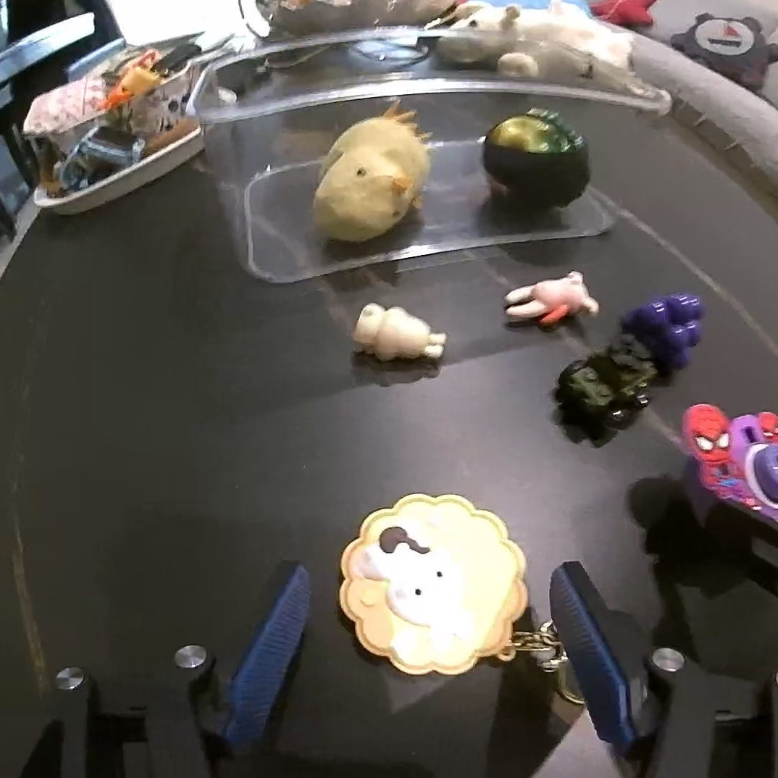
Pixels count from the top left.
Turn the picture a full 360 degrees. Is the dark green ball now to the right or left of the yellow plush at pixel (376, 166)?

right

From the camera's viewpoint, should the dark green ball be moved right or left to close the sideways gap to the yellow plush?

left

